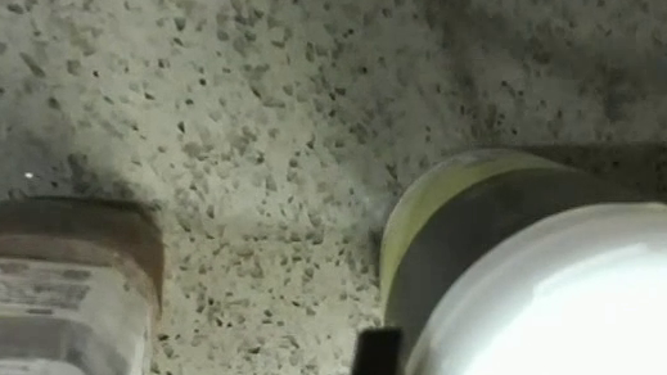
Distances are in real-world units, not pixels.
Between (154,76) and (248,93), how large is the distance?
30mm

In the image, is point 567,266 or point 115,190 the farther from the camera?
point 115,190

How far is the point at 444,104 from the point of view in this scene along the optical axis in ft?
1.115

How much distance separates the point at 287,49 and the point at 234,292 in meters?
0.087

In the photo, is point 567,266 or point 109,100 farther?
point 109,100

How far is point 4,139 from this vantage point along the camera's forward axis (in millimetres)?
326

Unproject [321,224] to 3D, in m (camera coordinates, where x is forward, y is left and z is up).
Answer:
(0.343, 0.004, -0.013)

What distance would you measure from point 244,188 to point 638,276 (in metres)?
0.210

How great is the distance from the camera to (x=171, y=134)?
33.1cm

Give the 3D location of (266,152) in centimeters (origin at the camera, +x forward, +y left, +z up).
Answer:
(33.6, 2.2, 1.2)

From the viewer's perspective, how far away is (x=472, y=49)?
33.7 centimetres

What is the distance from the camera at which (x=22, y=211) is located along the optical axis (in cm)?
31.3

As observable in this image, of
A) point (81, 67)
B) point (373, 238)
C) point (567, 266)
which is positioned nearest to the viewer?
point (567, 266)

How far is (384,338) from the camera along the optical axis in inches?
5.91

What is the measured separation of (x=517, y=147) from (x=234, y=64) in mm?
104

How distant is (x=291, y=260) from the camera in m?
0.344

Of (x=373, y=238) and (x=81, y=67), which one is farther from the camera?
(x=373, y=238)

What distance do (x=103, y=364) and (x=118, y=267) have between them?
6.3 cm

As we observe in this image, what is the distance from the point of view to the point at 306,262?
34.5 cm

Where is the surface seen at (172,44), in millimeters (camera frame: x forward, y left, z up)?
(326, 51, 46)

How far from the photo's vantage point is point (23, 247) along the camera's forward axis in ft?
0.881

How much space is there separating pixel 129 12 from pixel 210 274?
91 mm

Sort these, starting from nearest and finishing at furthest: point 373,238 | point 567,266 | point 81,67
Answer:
1. point 567,266
2. point 81,67
3. point 373,238
